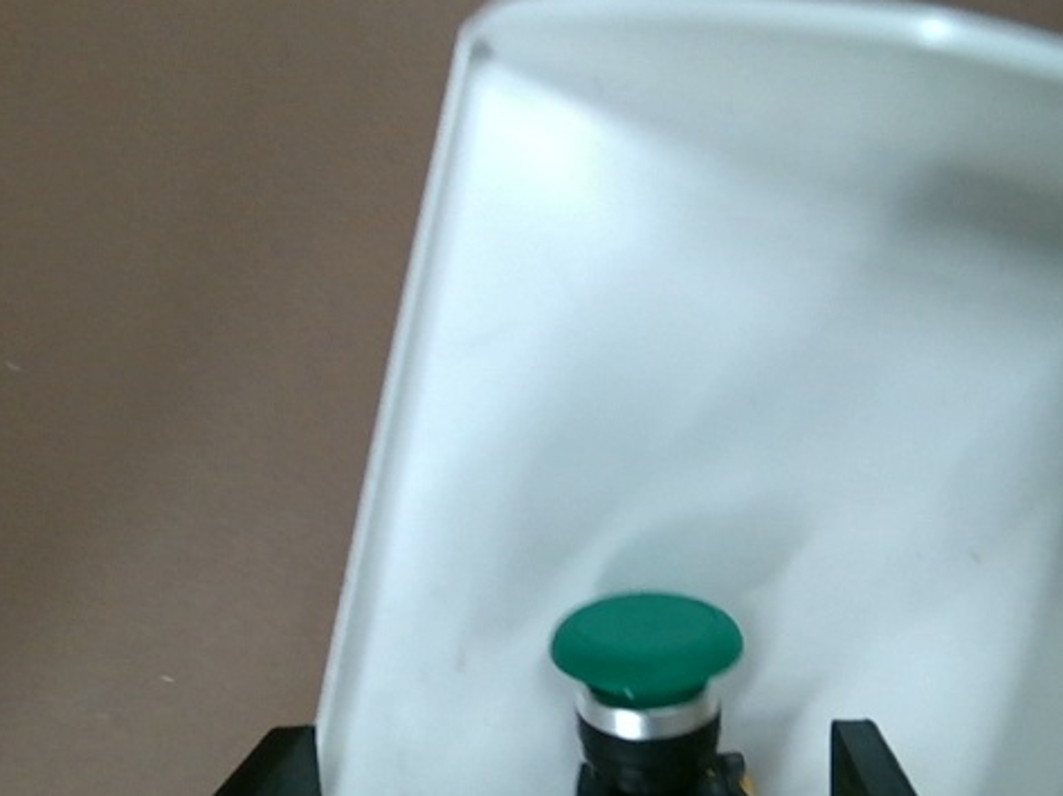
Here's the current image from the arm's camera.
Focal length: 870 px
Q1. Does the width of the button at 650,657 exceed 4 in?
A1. no

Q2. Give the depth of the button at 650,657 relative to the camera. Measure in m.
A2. 0.173 m from the camera.

